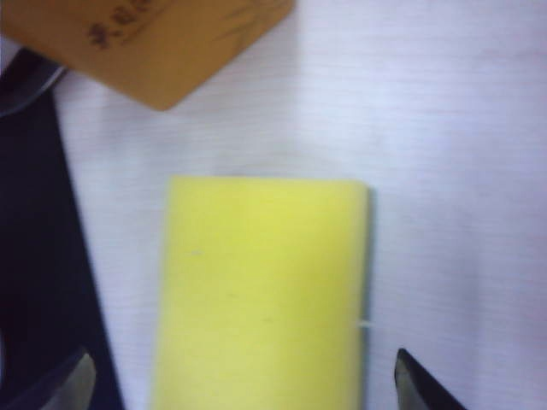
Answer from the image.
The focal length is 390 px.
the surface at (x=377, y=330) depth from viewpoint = 14 centimeters.
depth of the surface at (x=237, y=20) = 15 centimeters.
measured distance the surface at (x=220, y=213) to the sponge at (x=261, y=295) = 3 centimeters.
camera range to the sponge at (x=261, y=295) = 12 centimeters.
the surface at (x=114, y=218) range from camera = 18 centimeters.
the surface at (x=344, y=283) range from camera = 11 centimeters.
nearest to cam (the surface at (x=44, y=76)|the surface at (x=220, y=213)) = The surface at (x=220, y=213).
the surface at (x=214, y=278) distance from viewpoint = 13 centimeters.
